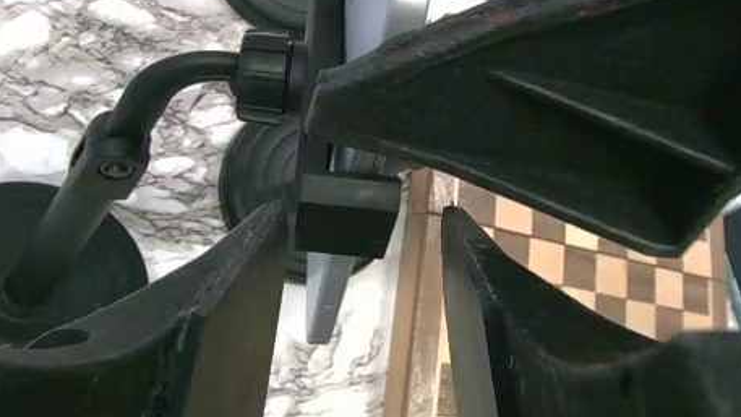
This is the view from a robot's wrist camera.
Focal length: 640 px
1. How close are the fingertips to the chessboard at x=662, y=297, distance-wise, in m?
0.404 meters
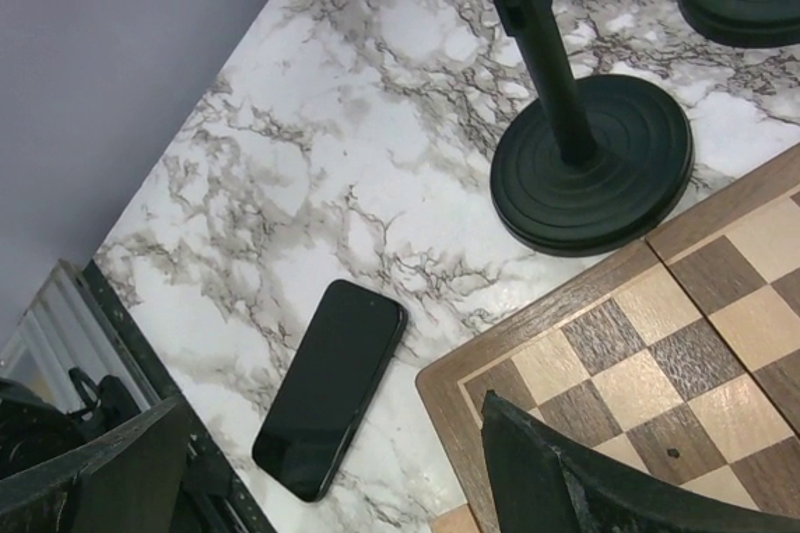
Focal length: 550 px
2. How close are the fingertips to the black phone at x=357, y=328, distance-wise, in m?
0.229 meters
